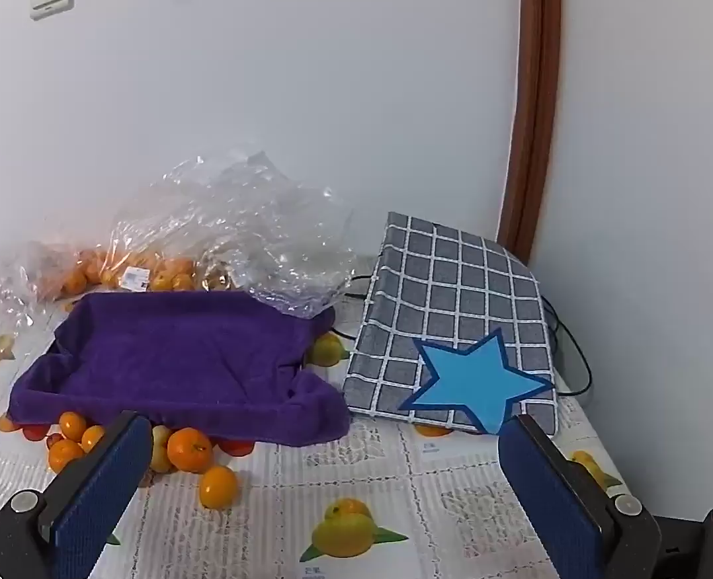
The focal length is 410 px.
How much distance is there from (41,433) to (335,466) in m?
0.33

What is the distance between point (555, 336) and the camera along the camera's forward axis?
601mm

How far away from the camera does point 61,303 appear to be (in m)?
0.53

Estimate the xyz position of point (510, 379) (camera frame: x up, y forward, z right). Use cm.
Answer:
(-9.9, 42.5, 17.3)

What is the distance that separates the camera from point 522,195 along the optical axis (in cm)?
66.9

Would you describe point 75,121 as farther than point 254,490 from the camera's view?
Yes

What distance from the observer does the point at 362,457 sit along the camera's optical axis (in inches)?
14.27

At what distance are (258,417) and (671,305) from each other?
47.3 cm

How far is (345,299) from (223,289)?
0.575ft

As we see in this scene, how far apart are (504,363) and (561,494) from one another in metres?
0.40

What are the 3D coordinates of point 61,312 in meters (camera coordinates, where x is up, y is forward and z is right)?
(-0.033, 0.513, -0.458)

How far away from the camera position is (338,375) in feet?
1.52

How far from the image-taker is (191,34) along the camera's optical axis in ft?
1.63

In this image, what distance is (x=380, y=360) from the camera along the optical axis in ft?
1.49

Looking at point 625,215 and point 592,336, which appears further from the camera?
point 592,336

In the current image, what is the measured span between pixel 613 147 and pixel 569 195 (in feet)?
0.43

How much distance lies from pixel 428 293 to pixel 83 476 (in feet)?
1.61

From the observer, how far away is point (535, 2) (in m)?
0.49

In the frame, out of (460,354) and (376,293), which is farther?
(376,293)

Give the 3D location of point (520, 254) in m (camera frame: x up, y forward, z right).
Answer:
(0.065, 0.717, 0.307)

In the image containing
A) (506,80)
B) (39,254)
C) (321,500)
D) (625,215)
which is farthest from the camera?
(506,80)

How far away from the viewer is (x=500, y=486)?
1.105 feet

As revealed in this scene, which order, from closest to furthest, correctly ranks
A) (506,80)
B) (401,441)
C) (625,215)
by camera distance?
(401,441)
(625,215)
(506,80)
